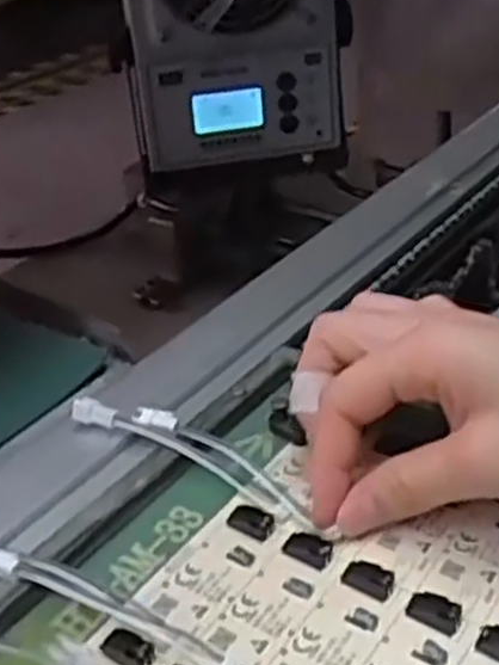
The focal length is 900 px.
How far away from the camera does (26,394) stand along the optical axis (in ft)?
1.310

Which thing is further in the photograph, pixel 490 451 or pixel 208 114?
pixel 208 114

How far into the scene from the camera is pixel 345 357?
32.7 centimetres

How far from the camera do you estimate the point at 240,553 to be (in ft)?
1.038

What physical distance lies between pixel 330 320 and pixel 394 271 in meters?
0.162

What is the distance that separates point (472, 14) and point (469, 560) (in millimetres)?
891

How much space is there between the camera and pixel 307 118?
0.655m

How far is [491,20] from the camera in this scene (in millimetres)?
1054

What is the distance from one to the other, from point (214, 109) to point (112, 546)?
39.0cm

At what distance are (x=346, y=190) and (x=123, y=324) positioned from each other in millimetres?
238

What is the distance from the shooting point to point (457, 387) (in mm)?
288

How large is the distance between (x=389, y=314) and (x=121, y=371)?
0.455ft

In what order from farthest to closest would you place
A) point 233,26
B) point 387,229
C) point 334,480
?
point 233,26, point 387,229, point 334,480

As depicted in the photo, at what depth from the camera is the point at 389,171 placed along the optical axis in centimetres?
189.9

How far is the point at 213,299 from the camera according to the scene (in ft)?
2.125

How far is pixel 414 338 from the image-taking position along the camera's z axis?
300 millimetres

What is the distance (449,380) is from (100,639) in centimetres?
13.8

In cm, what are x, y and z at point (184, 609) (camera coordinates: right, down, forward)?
(-2.1, 9.1, 30.0)

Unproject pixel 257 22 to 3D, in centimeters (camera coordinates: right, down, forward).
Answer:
(0.5, -20.5, 58.3)

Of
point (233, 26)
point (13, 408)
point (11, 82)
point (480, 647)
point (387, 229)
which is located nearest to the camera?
point (480, 647)

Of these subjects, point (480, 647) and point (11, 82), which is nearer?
point (480, 647)

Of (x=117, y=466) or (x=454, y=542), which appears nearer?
(x=454, y=542)

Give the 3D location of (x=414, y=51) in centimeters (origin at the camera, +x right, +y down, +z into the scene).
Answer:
(31.3, -53.1, 166.8)
